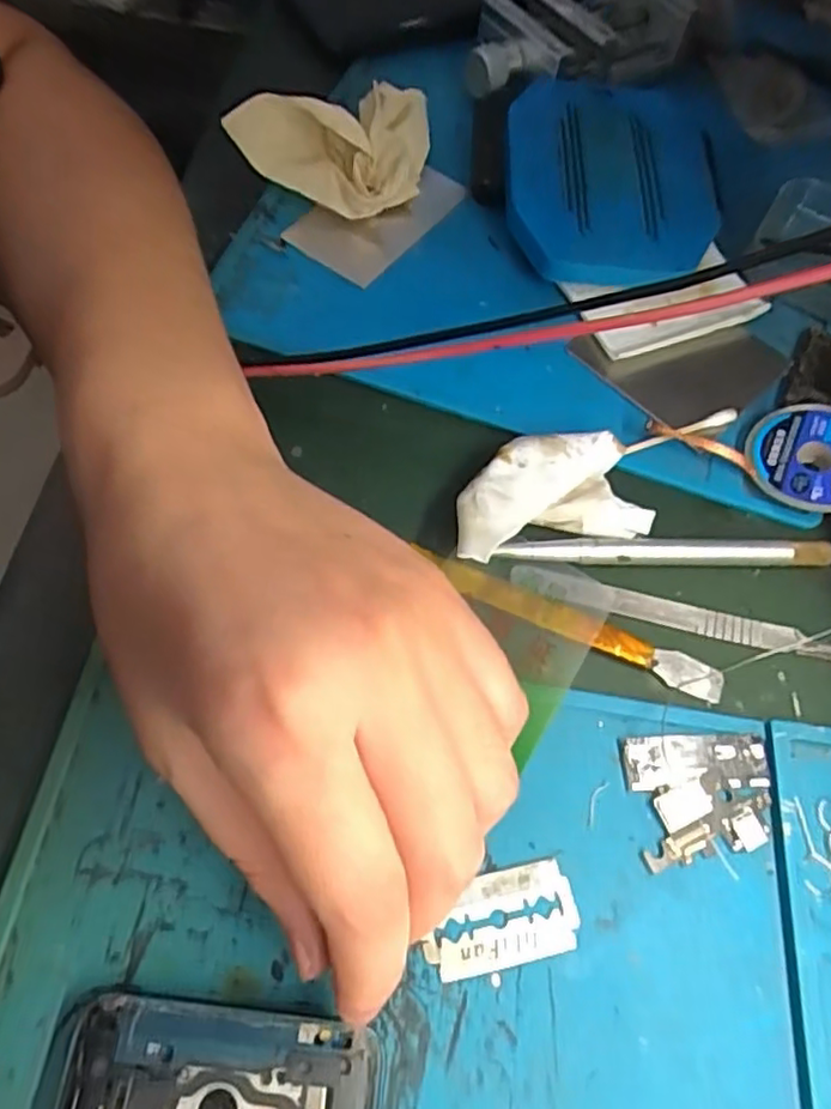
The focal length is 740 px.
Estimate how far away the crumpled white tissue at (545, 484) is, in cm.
24.8
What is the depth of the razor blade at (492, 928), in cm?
19.5
